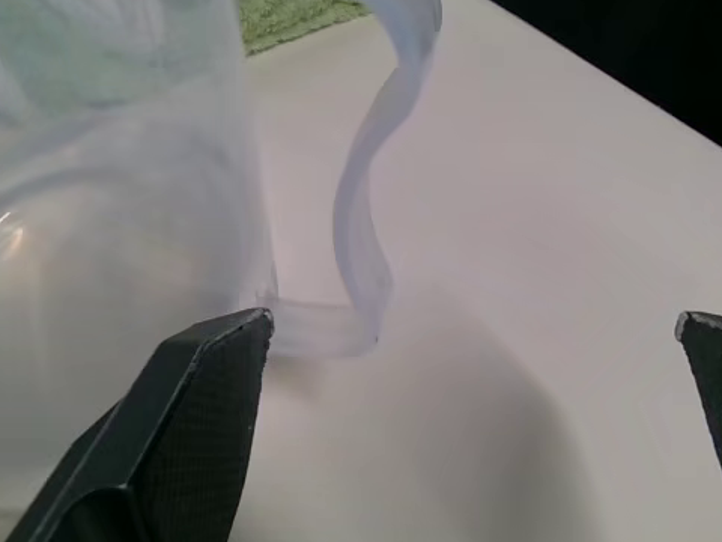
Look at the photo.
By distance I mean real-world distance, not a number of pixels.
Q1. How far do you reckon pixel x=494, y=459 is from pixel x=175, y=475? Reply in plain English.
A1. The estimated distance from pixel x=175, y=475 to pixel x=494, y=459 is 7 cm.

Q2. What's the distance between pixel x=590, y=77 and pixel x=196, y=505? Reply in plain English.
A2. The direct distance between pixel x=590, y=77 and pixel x=196, y=505 works out to 20 cm.

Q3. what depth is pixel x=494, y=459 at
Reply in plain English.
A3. In camera coordinates, pixel x=494, y=459 has a depth of 12 cm.

